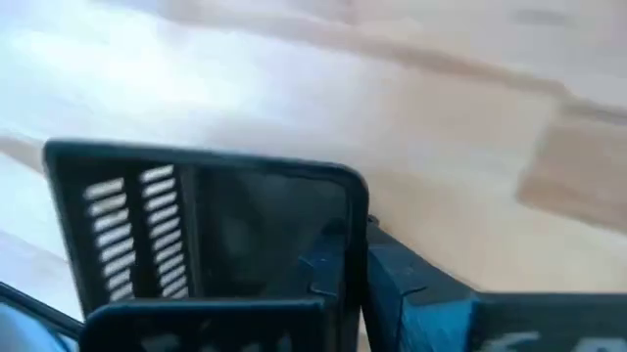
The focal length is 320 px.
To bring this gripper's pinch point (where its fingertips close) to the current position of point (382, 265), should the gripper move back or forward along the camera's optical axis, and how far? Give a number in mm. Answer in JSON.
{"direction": "back", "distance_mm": 37}

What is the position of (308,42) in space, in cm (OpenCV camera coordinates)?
(-0.4, -5.3, 12.5)

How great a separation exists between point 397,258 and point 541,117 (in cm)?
7.8

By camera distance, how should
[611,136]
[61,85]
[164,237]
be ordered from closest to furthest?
[611,136]
[164,237]
[61,85]

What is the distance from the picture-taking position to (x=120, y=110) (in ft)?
0.534

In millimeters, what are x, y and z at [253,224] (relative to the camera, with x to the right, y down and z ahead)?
(-31, 22, 152)

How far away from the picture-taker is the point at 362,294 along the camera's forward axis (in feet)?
0.294

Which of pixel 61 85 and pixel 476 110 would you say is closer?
pixel 476 110

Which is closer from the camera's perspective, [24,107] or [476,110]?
[476,110]

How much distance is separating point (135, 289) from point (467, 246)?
0.140 metres

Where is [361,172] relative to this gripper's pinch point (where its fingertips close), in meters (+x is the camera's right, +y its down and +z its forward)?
(0.007, -0.021, 0.025)

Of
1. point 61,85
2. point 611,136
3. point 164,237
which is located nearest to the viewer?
point 611,136

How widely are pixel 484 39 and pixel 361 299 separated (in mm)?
94

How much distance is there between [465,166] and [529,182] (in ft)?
0.074

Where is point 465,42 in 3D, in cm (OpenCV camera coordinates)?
(5.1, -4.7, 10.9)

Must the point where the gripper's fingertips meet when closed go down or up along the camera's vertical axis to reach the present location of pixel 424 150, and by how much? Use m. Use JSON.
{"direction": "up", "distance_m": 0.029}

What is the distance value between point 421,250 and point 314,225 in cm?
4.7

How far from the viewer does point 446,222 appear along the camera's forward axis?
129 mm

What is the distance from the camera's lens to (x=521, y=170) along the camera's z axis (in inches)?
4.55

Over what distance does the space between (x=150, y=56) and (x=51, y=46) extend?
0.210ft

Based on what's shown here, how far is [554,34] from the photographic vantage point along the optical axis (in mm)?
101

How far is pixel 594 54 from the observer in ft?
0.328

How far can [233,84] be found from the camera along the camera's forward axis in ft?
0.459

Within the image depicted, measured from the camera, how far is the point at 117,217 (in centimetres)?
12.6

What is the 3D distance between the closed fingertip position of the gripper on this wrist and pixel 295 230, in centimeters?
4.3

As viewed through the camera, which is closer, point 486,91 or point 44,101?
point 486,91

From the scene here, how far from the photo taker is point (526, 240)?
122 mm
